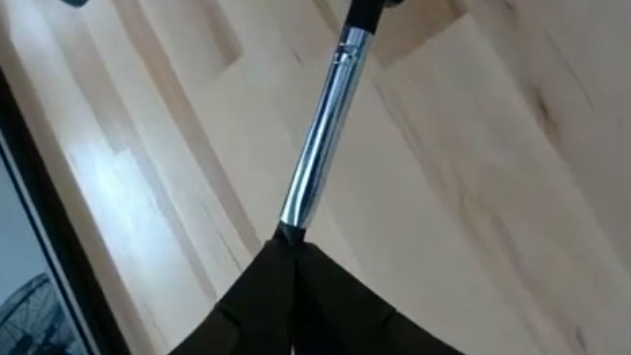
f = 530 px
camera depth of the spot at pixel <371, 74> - 0.213 metres
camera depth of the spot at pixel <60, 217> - 0.340 metres
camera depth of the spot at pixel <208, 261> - 0.281 metres
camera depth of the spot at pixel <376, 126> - 0.217 metres
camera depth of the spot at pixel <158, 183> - 0.291 metres
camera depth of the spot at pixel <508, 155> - 0.193 metres
